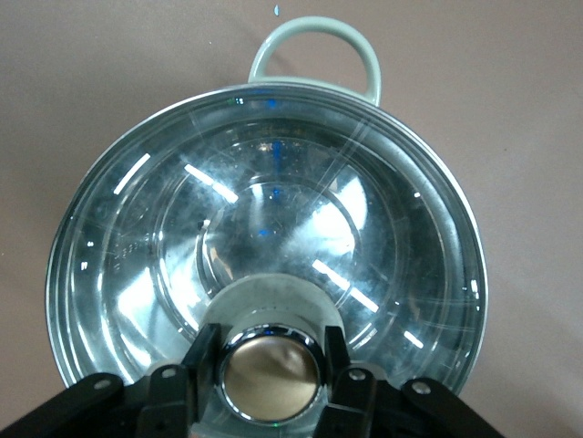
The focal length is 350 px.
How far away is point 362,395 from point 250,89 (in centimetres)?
13.9

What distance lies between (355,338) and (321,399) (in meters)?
0.081

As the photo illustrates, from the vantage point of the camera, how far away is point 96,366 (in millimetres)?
198

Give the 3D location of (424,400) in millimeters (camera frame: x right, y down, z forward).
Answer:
(38, 52, 102)

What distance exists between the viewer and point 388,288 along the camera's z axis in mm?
226

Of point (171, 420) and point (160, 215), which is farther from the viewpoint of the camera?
point (160, 215)

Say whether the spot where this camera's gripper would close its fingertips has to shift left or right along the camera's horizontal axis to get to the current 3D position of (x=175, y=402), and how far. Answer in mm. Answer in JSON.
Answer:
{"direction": "left", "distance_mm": 22}

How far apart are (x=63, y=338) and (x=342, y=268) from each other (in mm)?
164

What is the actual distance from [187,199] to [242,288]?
3.00 inches

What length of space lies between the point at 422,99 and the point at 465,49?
5.4cm

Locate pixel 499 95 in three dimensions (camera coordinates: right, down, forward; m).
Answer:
(0.180, -0.112, 0.307)

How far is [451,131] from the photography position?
1.023 feet

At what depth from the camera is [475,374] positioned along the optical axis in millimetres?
359

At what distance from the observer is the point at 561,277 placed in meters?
0.342

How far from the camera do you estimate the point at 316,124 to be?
0.189 metres

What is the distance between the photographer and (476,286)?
0.633ft

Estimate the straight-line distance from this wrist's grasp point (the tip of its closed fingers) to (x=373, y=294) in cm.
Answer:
9.2

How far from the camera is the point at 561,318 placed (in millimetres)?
350

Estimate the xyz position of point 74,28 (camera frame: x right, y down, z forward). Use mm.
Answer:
(-179, -158, 285)

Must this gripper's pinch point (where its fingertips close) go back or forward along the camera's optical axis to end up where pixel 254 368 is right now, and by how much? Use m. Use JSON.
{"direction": "back", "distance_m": 0.024}

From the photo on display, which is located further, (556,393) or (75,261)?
(556,393)

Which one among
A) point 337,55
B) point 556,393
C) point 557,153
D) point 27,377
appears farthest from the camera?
point 556,393

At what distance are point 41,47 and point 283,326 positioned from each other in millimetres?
310

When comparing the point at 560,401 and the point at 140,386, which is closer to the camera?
the point at 140,386

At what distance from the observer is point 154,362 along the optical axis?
21.2 cm

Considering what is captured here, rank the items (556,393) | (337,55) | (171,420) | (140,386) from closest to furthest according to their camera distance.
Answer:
(171,420)
(140,386)
(337,55)
(556,393)

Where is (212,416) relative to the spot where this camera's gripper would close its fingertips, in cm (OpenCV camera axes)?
(-3.1, 3.7, 1.5)
